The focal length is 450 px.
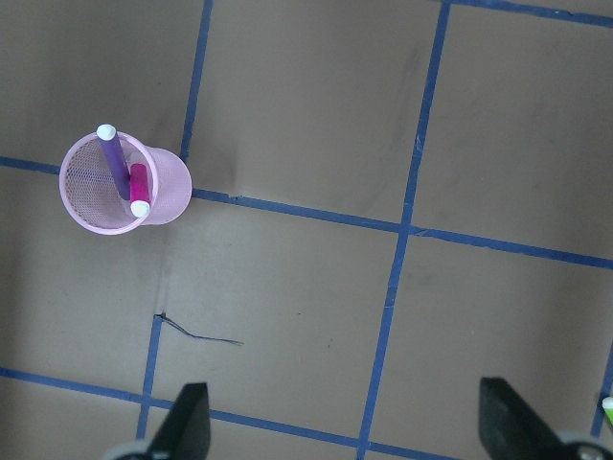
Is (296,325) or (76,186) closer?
(76,186)

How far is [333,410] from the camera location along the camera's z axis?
1.598ft

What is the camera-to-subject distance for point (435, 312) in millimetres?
473

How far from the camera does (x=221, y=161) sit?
1.569 ft

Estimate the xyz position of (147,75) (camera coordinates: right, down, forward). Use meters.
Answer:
(-0.173, -0.166, 0.478)

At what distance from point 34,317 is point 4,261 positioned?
0.073 meters

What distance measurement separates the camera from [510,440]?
0.123 m

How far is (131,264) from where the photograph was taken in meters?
0.492

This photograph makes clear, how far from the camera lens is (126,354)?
0.499 metres

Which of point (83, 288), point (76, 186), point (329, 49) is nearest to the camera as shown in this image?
point (76, 186)

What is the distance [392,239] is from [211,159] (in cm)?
21.1

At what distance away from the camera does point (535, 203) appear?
1.507 ft

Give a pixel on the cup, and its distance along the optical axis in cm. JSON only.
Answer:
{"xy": [171, 191], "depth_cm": 42.4}

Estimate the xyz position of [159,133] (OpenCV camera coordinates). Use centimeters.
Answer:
(-16.1, -10.4, 48.1)

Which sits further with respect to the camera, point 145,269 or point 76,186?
point 145,269

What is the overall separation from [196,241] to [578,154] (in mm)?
409

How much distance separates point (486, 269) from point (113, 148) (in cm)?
37.6

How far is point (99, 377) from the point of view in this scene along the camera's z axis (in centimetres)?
50.3
